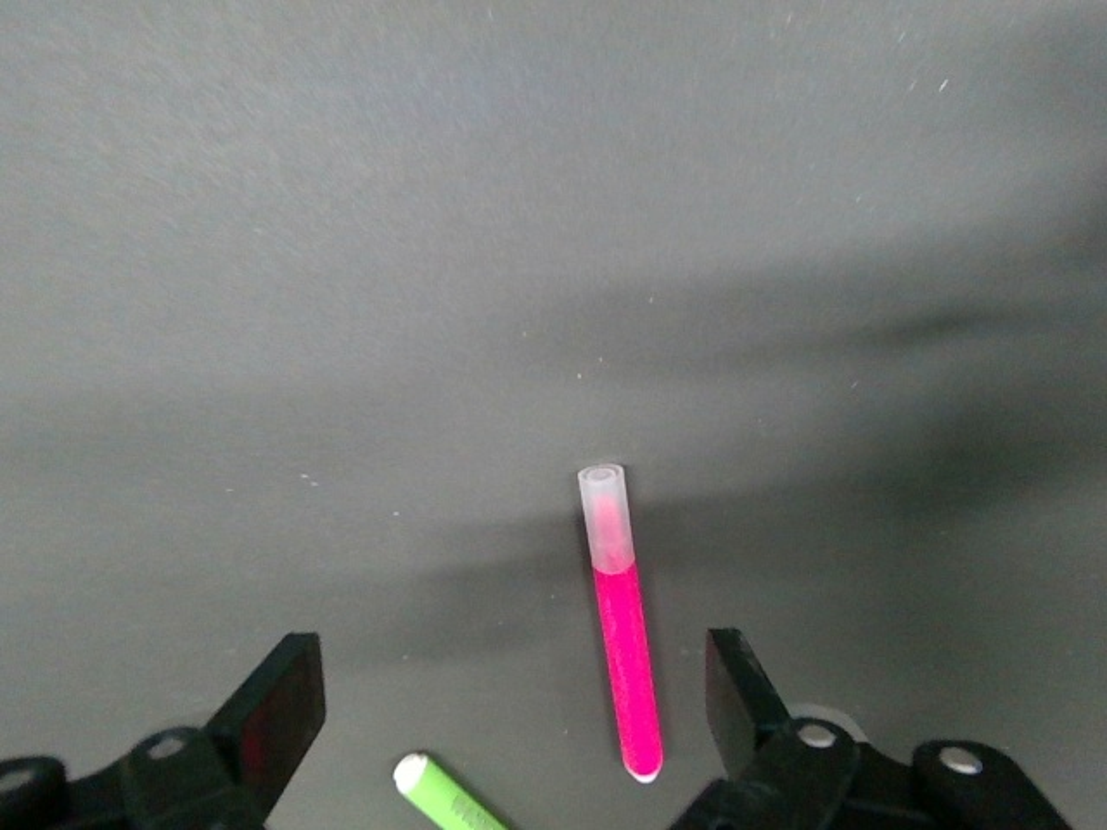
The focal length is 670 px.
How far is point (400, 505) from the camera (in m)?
0.235
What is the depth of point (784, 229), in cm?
20.4
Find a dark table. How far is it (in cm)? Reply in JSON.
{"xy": [519, 260], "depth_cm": 20.8}
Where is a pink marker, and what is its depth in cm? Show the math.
Position in the image: (623, 645)
Endpoints: (601, 626), (646, 620)
Apparent size = sqrt((646 - 601)^2 + (626 - 620)^2) = 45 px
True size ≈ 1.7 cm
Depth = focal length * true size / apparent size = 670 * 1.7 / 45 = 25.3 cm
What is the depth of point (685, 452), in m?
0.228
